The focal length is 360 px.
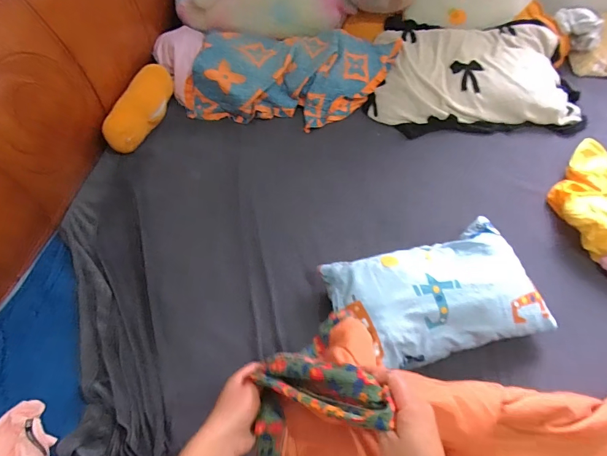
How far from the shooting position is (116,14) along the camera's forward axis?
3.343ft

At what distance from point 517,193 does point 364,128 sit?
17.83 inches

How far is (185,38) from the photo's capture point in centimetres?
117.1

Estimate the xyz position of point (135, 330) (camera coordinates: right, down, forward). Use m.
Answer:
(-0.346, 0.212, 0.746)

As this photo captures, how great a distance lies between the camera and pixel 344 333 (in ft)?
1.647

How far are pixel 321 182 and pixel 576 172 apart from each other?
0.662m

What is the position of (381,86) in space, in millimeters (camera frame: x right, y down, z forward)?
(242, -440, 1125)

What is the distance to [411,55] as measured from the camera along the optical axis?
45.38 inches

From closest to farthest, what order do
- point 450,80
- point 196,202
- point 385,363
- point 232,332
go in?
1. point 385,363
2. point 232,332
3. point 196,202
4. point 450,80

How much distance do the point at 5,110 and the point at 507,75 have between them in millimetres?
1305

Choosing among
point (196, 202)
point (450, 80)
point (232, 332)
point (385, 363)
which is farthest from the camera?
point (450, 80)

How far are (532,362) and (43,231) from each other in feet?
3.638

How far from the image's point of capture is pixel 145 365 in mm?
711

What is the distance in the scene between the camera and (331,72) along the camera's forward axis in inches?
42.78

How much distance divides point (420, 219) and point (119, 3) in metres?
1.022

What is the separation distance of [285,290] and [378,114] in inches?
25.12

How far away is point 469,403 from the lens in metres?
0.503

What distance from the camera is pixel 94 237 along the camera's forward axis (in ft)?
2.854

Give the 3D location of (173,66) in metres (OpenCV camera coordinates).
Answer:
(-0.412, -0.515, 1.151)

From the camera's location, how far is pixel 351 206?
90.4 centimetres

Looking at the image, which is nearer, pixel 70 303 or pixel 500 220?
pixel 70 303

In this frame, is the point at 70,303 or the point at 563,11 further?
the point at 563,11

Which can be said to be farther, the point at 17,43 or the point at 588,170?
the point at 588,170
